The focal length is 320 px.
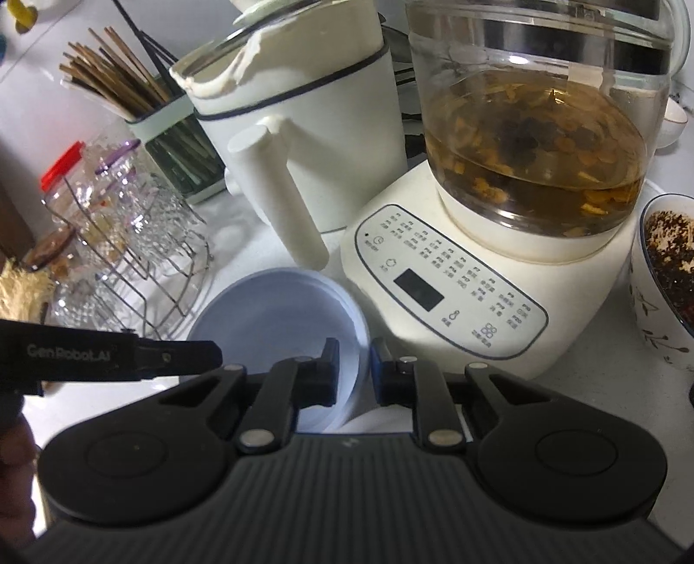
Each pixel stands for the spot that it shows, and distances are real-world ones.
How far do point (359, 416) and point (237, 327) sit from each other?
9.0 centimetres

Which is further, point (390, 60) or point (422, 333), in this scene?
point (390, 60)

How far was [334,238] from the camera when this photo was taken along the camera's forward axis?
0.271 m

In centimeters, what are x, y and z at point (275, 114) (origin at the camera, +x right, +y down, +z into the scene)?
(-4.8, -9.7, 18.2)

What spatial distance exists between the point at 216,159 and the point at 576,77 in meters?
0.371

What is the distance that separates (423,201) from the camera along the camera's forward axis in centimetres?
22.5

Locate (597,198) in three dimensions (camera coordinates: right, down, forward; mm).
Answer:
(123, -35, 123)

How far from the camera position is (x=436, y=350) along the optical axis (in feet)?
0.517

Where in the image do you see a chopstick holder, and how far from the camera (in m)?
[174, 143], 0.315 m

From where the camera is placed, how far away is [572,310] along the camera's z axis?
14.6 cm

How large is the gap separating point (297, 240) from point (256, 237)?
116 millimetres

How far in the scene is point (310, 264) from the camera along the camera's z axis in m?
0.223

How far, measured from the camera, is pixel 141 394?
225mm

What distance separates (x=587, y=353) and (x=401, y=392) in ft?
0.488

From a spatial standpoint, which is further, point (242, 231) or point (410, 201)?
point (242, 231)

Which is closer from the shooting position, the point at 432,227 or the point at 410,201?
the point at 432,227

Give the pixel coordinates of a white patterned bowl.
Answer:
[664,278]

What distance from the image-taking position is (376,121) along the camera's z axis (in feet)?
0.723

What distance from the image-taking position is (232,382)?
0.259 ft
